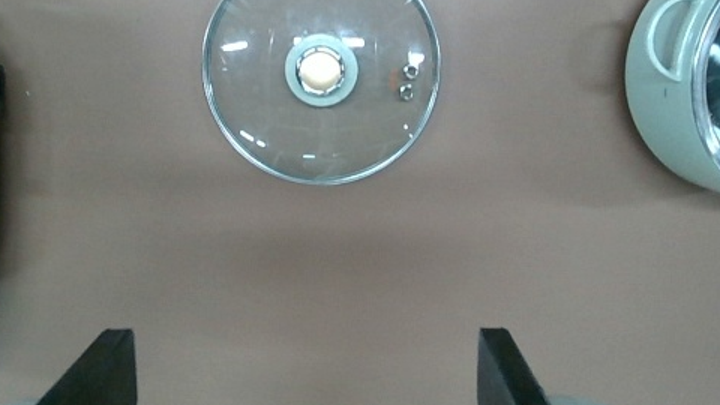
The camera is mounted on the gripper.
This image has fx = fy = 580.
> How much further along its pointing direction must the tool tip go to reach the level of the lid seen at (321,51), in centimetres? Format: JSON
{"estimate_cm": 38.1}
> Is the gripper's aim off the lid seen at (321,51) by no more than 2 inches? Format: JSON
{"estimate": false}
